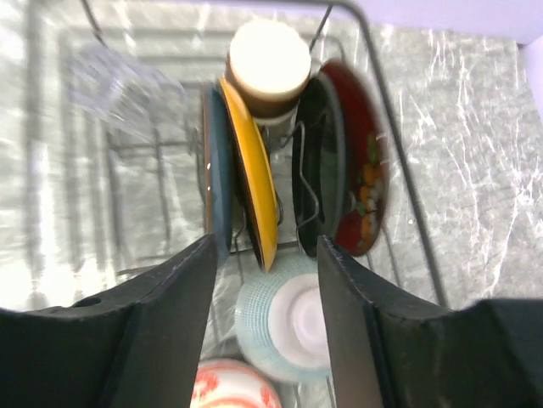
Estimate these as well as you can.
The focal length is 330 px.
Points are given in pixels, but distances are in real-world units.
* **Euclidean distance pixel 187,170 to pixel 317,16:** 26.3 centimeters
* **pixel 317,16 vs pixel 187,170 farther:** Pixel 317,16
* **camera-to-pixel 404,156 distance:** 40.4 centimeters
